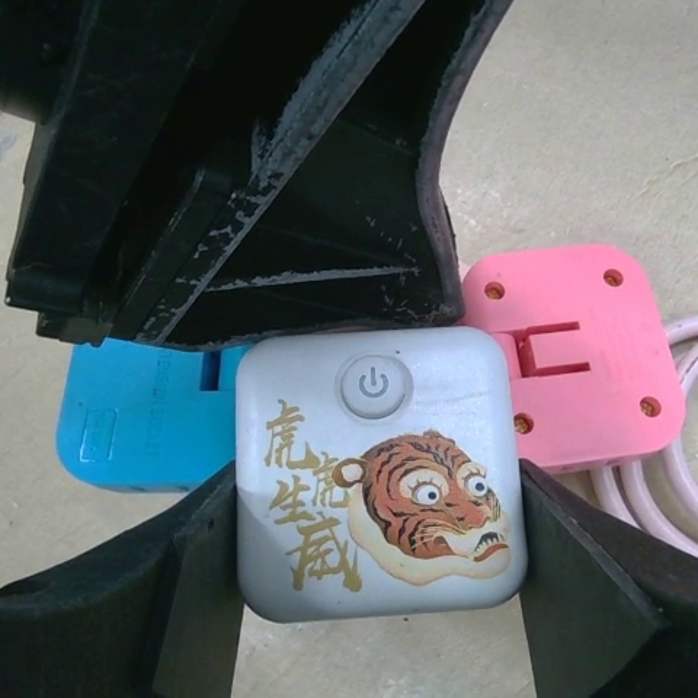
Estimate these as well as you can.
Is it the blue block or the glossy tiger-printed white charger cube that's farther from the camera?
the blue block
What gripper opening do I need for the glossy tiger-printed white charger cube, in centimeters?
5 cm
